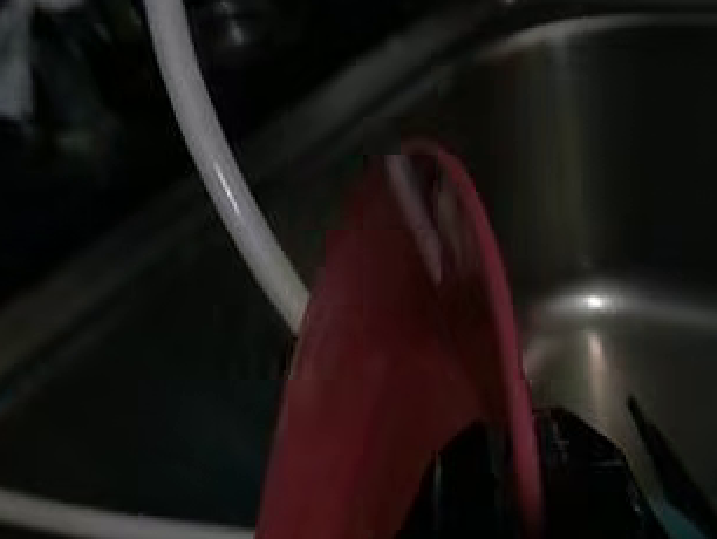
what is distance of the spot at pixel (195,355) to the camera
(in inches) Just the number.
15.8
Is the spot at pixel (650,383) further away from the camera than the spot at pixel (99,176)? Write 1 for yes and 0 for no.
1
Guess how far the spot at pixel (647,162) is from the lens. (in inches) Just the number.
21.3
Can you tell how far the spot at pixel (666,19) is from the camera? (in inches) Just the number.
20.0
Is the spot at pixel (650,116) out past 11 inches from the camera? Write 1 for yes and 0 for no.
1
